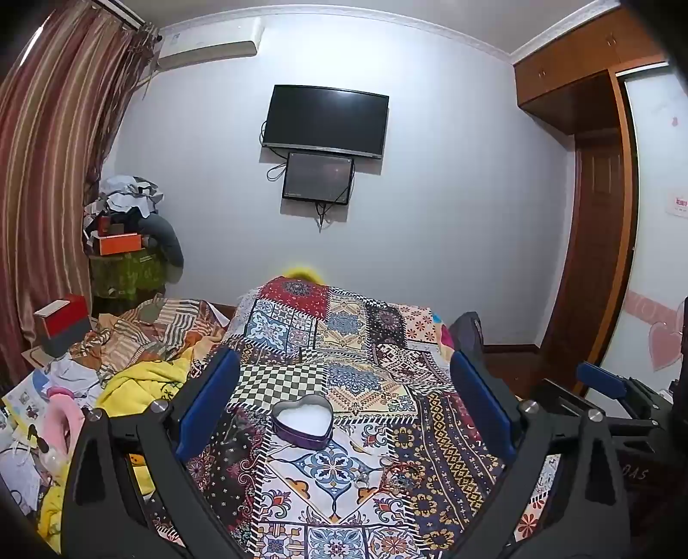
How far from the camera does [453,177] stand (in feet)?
5.133

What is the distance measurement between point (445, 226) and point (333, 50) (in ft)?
4.796

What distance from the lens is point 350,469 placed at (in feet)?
1.016

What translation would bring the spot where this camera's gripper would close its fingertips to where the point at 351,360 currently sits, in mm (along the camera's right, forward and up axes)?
(17, 520, -178)

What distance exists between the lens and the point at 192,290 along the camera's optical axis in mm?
1671

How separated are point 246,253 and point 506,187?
1.881 m

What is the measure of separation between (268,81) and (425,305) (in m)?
1.899

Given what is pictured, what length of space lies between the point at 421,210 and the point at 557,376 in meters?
1.686

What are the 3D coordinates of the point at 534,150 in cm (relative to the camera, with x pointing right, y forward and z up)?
(150.1, 151.9, 100.7)

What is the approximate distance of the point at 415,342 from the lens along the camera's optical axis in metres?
0.894

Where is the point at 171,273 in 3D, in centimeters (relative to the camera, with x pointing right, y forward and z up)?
(-126.1, 162.5, 2.8)

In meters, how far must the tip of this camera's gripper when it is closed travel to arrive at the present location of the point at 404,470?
0.327

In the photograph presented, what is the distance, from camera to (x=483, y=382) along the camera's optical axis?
0.294ft

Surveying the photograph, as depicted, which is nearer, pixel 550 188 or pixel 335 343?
pixel 335 343

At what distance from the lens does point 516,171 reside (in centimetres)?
155.8

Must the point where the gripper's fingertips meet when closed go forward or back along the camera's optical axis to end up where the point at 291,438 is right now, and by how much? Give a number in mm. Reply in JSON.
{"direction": "forward", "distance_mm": 206}

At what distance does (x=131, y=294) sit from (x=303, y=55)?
188.0 centimetres

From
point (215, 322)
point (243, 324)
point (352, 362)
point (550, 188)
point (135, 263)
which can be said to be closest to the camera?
point (352, 362)

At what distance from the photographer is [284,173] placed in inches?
59.82

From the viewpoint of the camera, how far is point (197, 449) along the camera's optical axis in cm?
6.7

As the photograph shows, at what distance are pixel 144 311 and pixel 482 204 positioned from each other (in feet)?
6.866

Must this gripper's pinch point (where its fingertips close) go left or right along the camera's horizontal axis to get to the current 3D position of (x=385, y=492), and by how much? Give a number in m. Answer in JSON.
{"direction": "right", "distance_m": 0.057}

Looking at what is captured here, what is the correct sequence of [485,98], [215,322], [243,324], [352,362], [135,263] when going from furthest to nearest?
[485,98] > [135,263] > [215,322] > [243,324] > [352,362]

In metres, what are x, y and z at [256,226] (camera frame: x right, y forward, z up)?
(-0.563, 1.592, 0.321)

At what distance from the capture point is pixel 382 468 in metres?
0.316

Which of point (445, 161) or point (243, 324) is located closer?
point (243, 324)

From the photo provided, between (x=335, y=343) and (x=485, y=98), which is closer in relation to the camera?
(x=335, y=343)
